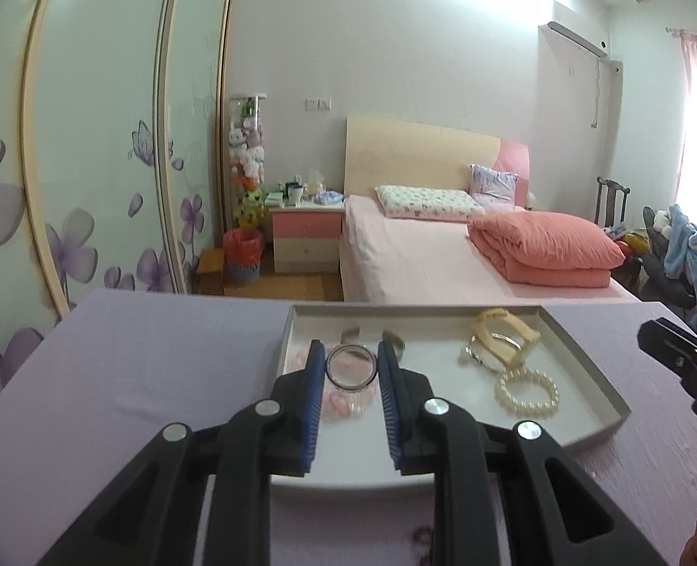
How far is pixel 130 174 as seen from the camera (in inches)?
36.61

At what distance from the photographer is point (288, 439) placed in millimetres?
70

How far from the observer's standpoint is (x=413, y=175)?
6.755ft

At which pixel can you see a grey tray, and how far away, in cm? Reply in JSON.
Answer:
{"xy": [599, 389], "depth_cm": 23.3}

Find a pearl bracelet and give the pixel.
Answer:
(527, 392)

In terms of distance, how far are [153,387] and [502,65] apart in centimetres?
273.1

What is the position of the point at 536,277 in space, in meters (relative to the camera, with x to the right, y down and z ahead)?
(0.790, -0.019, 1.128)

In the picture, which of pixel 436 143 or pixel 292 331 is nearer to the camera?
pixel 292 331

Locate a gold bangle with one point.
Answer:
(486,349)

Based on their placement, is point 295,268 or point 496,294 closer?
point 496,294

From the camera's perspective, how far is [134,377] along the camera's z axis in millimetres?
250

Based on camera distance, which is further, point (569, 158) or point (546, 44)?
point (569, 158)

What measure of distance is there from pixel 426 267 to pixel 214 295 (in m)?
1.14

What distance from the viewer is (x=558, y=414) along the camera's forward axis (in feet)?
0.77

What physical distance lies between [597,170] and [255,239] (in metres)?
3.21

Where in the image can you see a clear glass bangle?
(352, 365)

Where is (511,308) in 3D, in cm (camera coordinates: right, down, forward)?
(21.1, 3.4, 35.8)

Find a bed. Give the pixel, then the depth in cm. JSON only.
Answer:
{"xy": [428, 258], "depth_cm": 131.0}

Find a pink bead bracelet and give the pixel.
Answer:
(341, 406)

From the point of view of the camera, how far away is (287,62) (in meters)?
1.68

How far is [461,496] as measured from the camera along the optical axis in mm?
47

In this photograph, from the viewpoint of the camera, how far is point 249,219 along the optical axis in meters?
1.96

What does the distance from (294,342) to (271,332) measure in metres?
0.04
